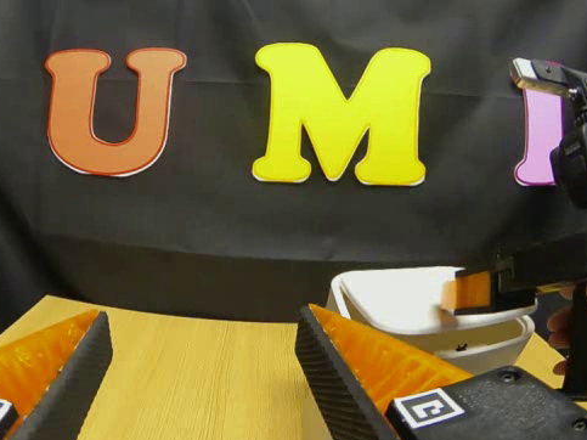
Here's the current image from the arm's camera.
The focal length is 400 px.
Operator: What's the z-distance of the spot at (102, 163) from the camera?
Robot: 0.619 m
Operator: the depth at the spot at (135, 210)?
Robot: 0.643 m
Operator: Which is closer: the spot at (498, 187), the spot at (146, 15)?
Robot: The spot at (146, 15)
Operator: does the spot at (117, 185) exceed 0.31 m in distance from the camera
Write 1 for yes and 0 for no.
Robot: 1
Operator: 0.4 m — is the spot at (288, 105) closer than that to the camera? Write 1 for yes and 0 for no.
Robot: 0
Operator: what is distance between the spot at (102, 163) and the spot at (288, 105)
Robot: 0.353 m
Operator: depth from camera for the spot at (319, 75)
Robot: 0.620 m
